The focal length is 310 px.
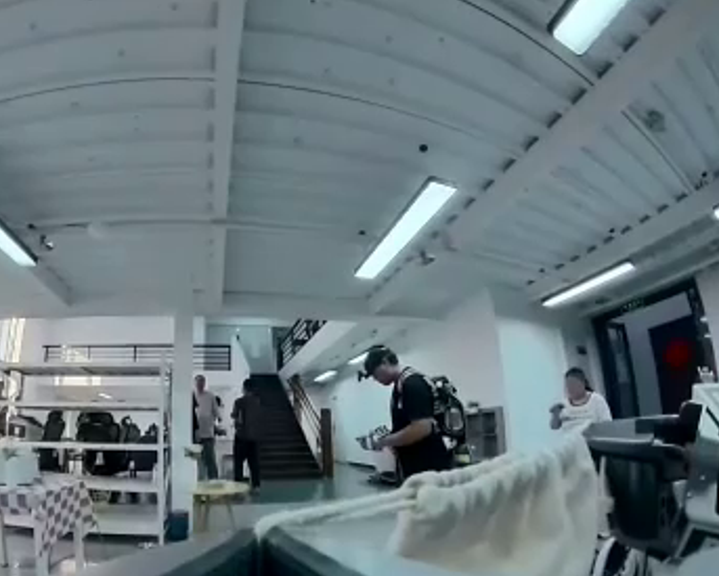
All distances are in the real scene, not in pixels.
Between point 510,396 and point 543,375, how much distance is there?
0.736 metres

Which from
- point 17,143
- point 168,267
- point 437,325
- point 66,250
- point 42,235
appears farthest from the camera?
point 437,325

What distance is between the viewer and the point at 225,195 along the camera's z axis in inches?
79.83

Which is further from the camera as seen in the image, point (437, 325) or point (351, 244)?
point (437, 325)

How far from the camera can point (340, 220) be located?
111.56 inches

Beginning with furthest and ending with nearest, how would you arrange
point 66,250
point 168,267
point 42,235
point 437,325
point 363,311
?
point 437,325 → point 363,311 → point 168,267 → point 66,250 → point 42,235

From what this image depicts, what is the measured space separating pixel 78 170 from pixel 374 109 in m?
1.937

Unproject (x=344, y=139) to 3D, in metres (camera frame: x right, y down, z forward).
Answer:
(-0.057, -0.960, 2.077)

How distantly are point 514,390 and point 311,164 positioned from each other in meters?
3.329

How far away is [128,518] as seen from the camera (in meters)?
1.882

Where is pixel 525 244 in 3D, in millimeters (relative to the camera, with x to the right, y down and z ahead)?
(1748, -508, 3463)

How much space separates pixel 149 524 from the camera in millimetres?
1865

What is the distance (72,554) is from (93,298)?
2826mm

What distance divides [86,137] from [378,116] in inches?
69.31

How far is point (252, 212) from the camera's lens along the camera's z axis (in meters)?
2.521

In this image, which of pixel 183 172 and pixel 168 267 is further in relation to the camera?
pixel 168 267

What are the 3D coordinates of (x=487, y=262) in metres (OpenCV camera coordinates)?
(1.421, -0.308, 3.696)

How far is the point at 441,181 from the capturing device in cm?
199.1

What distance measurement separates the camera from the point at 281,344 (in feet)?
18.031

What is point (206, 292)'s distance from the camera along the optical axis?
344.2 cm

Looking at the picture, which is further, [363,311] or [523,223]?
[363,311]

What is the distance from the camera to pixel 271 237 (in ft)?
9.407

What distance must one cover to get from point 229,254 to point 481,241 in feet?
8.187
